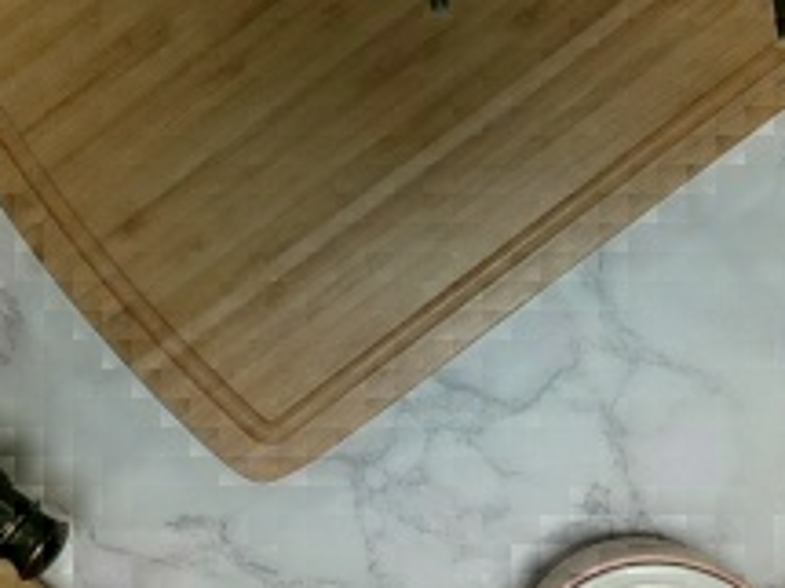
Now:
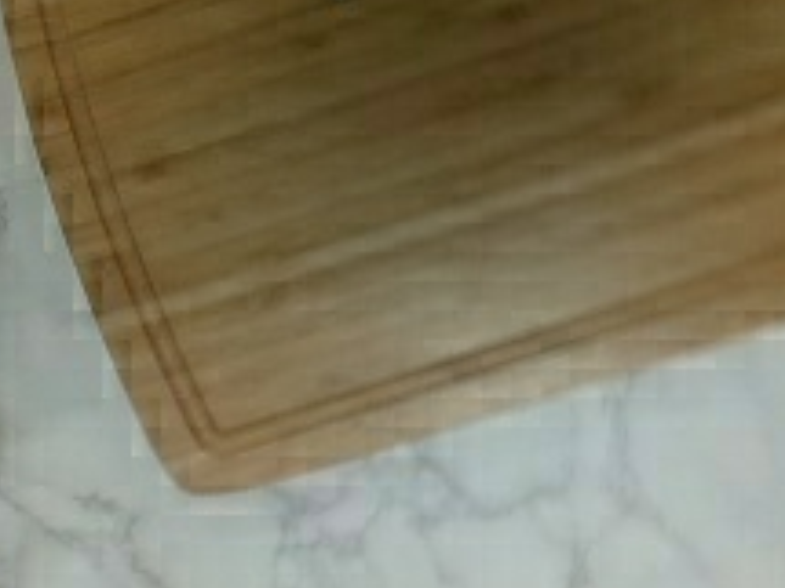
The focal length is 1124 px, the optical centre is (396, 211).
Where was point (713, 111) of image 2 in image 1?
[591, 5]
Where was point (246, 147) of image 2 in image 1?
[206, 176]
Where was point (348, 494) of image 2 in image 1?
[399, 438]
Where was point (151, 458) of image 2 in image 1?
[219, 465]
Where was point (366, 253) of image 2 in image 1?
[341, 229]
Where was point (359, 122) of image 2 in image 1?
[295, 120]
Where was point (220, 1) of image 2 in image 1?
[139, 58]
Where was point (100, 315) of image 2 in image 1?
[132, 364]
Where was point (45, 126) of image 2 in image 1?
[25, 218]
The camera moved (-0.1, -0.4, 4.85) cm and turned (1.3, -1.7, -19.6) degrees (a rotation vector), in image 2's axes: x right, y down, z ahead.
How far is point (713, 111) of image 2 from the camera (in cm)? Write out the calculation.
Match in image 1: (591, 5)
Lens distortion: small
With the camera's turn undone = (591, 5) rotated by (-1.3, 1.7, 19.6) degrees = (678, 113)
Parallax in x = 678 − 713 = -35 px
Pixels from centre = 678 − 396 = 282 px
Depth = (focal length × move right − pixels from centre × move ahead) ÷ parallax = (1124 × (-0.1) − 282 × 4.85) ÷ (-35) = (-112.4 − 1367.7) ÷ (-35) = -1480.1 ÷ (-35) = 42.3 cm
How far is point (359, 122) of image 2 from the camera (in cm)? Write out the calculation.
Match in image 1: (295, 120)
Lens distortion: small
With the camera's turn undone = (295, 120) rotated by (-1.3, 1.7, 19.6) degrees = (360, 122)
Parallax in x = 360 − 359 = 1 px, too small to triangulate
Estimated depth ≈ 43.3 cm
